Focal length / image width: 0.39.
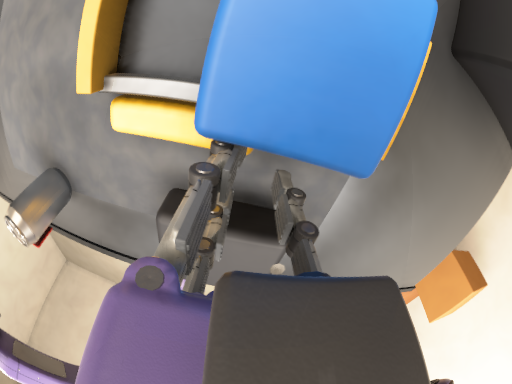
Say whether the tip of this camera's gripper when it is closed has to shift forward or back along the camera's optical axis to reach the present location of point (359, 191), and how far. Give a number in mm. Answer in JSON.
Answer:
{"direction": "forward", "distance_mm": 62}

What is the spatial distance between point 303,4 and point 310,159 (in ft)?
0.230

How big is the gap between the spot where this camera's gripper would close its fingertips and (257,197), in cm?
6.7

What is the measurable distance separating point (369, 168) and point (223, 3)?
0.102 m

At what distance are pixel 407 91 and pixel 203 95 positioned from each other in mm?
94

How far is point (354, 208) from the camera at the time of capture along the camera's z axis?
0.232 meters

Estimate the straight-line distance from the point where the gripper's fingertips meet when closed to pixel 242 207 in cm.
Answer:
6.3

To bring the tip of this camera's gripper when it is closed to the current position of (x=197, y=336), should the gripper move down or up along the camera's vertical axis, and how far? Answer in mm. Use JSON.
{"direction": "down", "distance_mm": 32}

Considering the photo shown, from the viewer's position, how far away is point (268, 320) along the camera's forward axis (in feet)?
0.064

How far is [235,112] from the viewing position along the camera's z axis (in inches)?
3.10

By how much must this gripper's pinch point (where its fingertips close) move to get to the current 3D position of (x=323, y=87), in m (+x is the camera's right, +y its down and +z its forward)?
(0.028, -0.040, -0.083)

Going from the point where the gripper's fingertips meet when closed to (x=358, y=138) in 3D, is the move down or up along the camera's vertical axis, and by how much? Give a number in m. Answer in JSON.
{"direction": "up", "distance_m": 0.023}

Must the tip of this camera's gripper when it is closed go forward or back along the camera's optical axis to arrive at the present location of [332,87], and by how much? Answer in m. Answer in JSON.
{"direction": "back", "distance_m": 0.084}

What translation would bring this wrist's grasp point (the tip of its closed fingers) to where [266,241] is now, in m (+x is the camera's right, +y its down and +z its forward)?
(0.011, 0.050, 0.034)

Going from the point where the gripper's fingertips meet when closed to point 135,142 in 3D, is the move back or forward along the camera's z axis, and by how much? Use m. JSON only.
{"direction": "forward", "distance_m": 0.026}

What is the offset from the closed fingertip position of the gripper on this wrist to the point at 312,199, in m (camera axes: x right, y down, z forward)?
(0.065, 0.011, 0.067)

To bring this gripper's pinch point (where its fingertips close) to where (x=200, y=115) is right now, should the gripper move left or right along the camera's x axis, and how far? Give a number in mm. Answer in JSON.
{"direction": "left", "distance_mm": 23}

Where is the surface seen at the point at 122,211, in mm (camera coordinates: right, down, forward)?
(-193, 28, 244)

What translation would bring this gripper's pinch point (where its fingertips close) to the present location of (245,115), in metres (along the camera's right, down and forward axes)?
(-0.004, -0.029, -0.075)

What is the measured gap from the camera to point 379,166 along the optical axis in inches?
7.68
